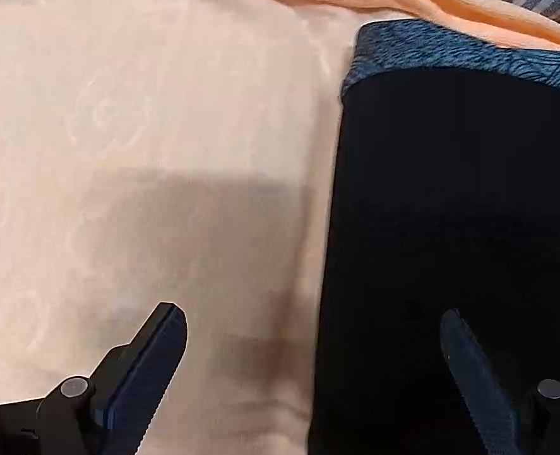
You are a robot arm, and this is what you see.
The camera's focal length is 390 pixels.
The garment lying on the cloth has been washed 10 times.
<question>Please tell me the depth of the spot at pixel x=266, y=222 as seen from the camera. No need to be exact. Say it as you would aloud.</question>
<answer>Twenty centimetres.</answer>
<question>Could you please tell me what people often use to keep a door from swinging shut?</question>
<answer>A doorstop</answer>
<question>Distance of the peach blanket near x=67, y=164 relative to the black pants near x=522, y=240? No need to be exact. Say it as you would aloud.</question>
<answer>Twenty-two centimetres.</answer>
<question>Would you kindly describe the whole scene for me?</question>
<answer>A black garment with a blue-grey band along its top edge lies on a pale peach cloth. A brighter orange fabric runs along the top of the view. Two dark gripper fingers reach in from the bottom, and soft shadows fall on the cloth.</answer>
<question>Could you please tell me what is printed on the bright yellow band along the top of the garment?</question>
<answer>The band is blue-grey, not yellow.</answer>
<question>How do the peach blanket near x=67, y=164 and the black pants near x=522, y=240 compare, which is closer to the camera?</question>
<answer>The black pants.</answer>
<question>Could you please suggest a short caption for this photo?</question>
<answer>Dark garment on pale peach cloth</answer>
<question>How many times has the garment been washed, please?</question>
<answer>The garment has been washed 10 times.</answer>
